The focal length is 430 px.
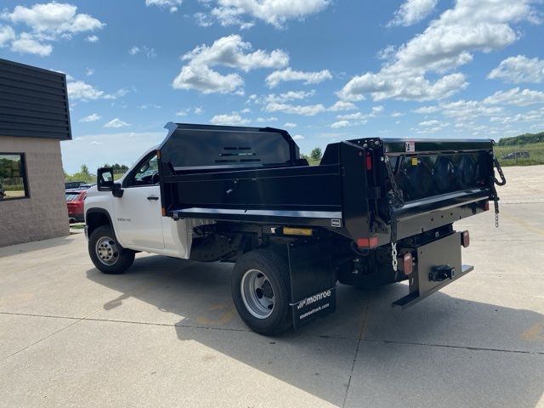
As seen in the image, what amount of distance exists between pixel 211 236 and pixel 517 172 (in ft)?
108

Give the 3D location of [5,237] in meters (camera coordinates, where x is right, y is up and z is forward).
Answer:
(-7.21, -0.91, 11.61)

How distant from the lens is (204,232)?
538 cm

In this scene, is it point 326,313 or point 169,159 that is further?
point 169,159

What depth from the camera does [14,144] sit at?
11844mm

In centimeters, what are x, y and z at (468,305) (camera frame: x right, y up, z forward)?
(224, -116, 489)

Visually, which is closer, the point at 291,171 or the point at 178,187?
the point at 291,171

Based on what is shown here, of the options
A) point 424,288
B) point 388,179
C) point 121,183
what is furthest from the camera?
point 121,183

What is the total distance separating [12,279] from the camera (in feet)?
24.6

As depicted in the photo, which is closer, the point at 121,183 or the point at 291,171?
the point at 291,171

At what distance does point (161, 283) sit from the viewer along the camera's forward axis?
257 inches

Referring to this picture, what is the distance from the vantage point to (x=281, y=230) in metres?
4.17

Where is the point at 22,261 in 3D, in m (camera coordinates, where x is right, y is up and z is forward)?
(-5.38, -1.24, 9.24)

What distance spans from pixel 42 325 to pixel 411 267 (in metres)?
4.17

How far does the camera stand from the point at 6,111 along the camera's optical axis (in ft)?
37.2

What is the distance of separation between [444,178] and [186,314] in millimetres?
3250

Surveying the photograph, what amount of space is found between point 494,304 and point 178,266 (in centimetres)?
501

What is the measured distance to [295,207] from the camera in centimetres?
389

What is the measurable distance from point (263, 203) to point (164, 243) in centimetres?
220

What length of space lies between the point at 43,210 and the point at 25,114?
2.81 metres

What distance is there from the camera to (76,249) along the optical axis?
10492 millimetres

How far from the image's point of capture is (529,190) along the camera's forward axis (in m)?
19.1

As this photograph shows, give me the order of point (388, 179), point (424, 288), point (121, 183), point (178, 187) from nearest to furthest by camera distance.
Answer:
point (388, 179) < point (424, 288) < point (178, 187) < point (121, 183)
